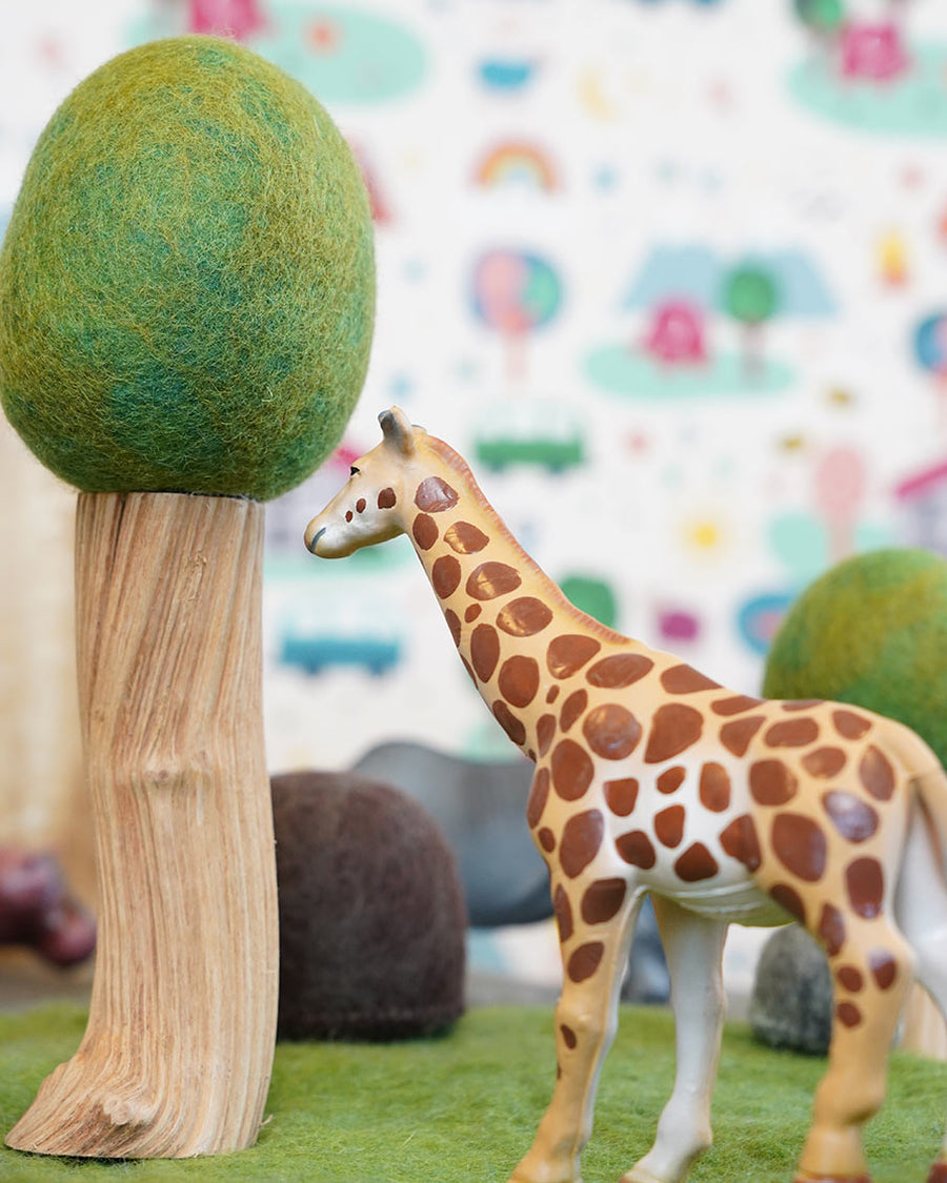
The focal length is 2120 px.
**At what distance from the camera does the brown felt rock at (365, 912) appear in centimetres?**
About 50.6 cm

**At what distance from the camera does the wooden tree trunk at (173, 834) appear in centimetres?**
About 43.2 cm

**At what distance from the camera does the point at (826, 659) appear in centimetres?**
About 50.6 cm

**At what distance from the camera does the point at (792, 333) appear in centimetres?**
About 75.6 cm

